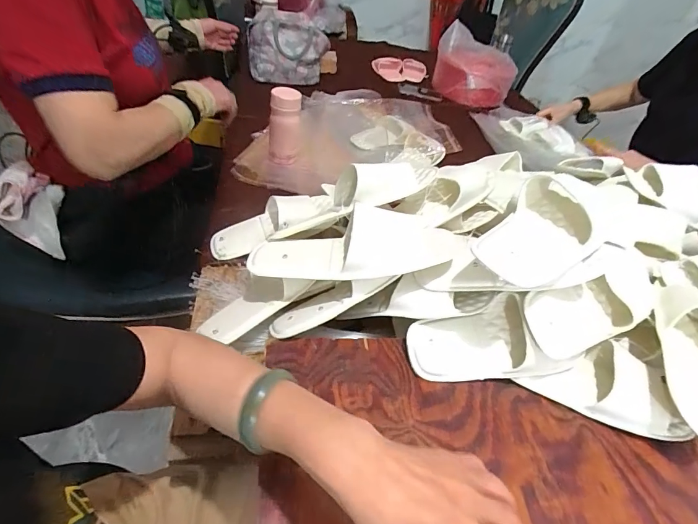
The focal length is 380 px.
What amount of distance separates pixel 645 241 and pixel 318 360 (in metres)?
0.601

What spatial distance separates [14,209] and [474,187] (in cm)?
81.2

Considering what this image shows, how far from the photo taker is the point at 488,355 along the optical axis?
480mm

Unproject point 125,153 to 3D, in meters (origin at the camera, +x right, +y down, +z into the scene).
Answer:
(-0.322, -0.155, 0.546)

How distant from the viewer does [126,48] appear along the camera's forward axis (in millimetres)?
606

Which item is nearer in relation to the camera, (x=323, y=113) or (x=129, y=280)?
(x=129, y=280)

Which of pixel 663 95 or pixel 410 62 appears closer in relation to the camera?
pixel 663 95

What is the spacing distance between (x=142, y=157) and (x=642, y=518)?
2.466 ft

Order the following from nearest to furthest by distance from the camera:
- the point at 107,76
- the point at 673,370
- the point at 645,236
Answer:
the point at 673,370 < the point at 107,76 < the point at 645,236

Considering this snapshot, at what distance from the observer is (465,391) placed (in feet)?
1.510

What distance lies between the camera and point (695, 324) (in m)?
0.549

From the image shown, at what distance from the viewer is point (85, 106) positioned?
1.648 ft

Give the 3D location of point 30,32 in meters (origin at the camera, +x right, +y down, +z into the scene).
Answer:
(-0.384, -0.276, 0.456)

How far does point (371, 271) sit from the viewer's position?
1.515 ft

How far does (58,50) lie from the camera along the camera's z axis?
48.1cm

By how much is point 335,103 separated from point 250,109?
0.953 feet

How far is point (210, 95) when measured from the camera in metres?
0.676

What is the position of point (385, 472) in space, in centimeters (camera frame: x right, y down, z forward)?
(2.4, 13.8, 25.3)

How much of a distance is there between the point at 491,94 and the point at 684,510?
1331 millimetres

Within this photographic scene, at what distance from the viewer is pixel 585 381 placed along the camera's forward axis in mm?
480

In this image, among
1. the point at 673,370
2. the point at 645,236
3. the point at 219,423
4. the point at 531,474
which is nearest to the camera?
the point at 219,423

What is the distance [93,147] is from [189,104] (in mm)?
194
